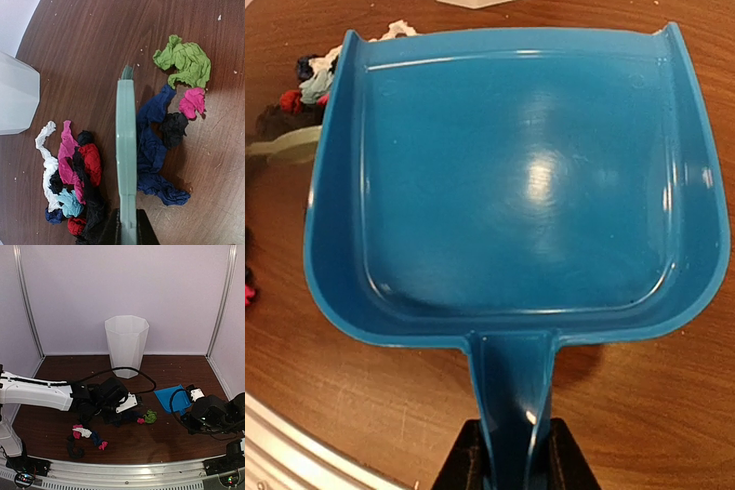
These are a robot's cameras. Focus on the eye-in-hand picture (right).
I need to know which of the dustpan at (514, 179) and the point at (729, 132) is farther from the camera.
The point at (729, 132)
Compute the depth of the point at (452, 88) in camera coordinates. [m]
0.116 m
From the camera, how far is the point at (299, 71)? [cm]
37.5 cm
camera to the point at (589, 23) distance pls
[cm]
34.1 cm
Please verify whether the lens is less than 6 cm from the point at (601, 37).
Nope
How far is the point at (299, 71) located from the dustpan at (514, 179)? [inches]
16.0 in
